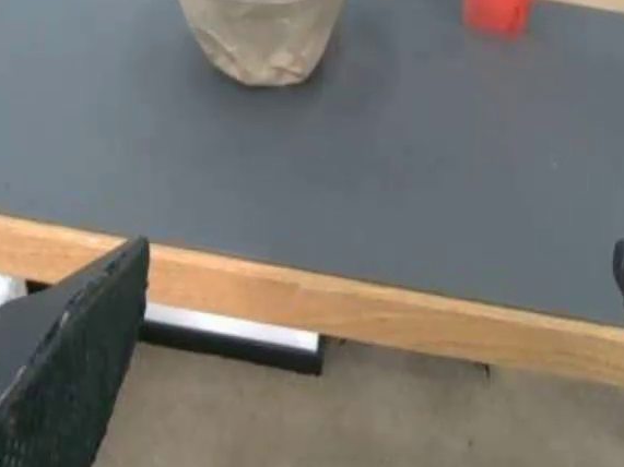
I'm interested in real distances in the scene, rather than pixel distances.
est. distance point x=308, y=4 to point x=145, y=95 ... 110 millimetres.
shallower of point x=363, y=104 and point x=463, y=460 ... Point x=363, y=104.
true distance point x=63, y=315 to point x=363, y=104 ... 283 millimetres.
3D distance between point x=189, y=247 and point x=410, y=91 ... 193 millimetres.
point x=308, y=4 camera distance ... 302 millimetres.
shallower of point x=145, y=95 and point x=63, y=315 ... Point x=63, y=315.
